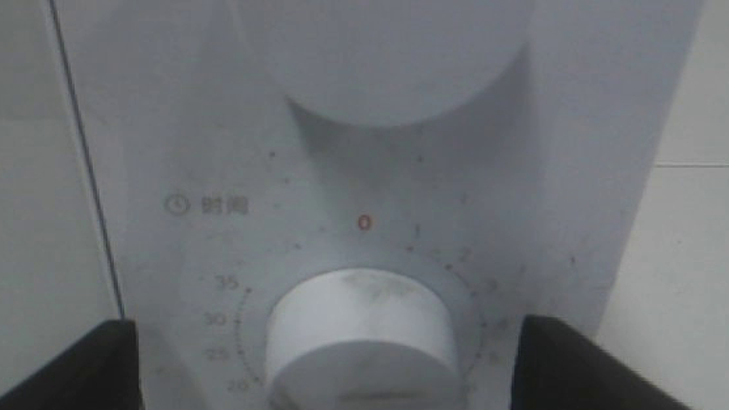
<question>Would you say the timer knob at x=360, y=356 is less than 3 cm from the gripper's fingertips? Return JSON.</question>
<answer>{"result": true}</answer>
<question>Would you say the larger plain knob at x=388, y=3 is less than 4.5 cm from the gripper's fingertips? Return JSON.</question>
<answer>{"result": false}</answer>
